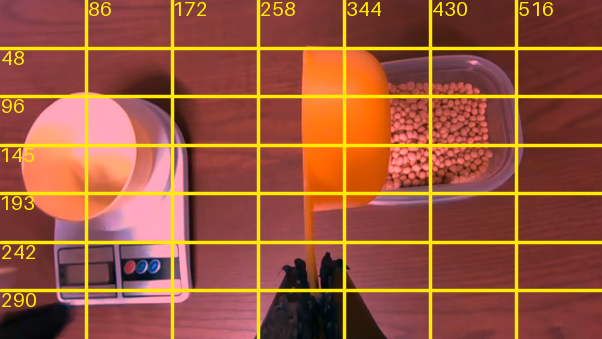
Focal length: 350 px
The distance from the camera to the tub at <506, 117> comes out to 27.0 centimeters.
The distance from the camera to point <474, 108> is 30.3 centimeters.
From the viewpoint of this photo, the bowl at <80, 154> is 36.0 centimeters away.
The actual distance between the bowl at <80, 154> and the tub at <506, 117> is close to 40.4 centimeters.
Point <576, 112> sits 32.8 centimeters from the camera.
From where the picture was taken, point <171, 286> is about 35.3 centimeters away.
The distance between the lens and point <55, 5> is 44.9 centimeters.
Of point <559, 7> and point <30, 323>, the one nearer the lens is point <30, 323>.
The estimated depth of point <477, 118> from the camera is 30.3 centimeters.
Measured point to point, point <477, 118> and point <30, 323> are 41.4 centimeters apart.
